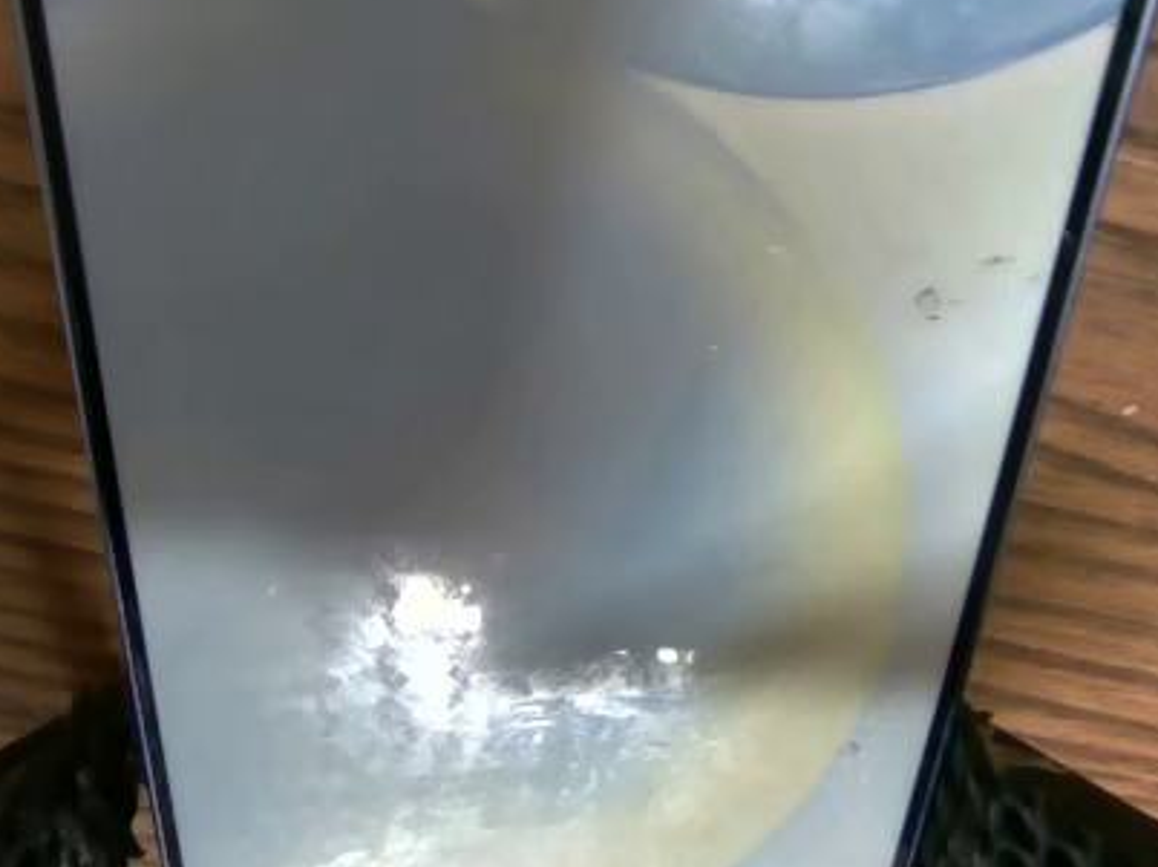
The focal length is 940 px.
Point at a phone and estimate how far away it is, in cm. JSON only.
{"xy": [574, 205], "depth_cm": 6.5}
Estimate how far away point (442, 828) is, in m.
0.09
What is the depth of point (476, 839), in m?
0.09
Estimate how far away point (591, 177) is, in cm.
6.4
